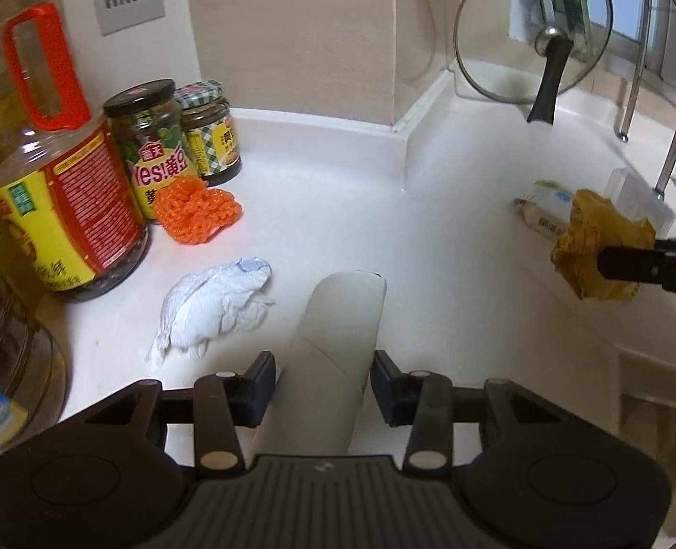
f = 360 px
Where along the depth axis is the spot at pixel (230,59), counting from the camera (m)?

It's roughly 0.31 meters from the lens.

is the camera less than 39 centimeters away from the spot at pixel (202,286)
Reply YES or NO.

YES

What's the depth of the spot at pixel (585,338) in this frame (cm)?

It's roughly 21 centimeters from the lens.

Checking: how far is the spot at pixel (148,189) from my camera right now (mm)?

Close to 268 millimeters.

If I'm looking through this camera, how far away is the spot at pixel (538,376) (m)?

0.19 meters or so.

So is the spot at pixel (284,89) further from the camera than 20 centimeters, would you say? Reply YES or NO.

YES

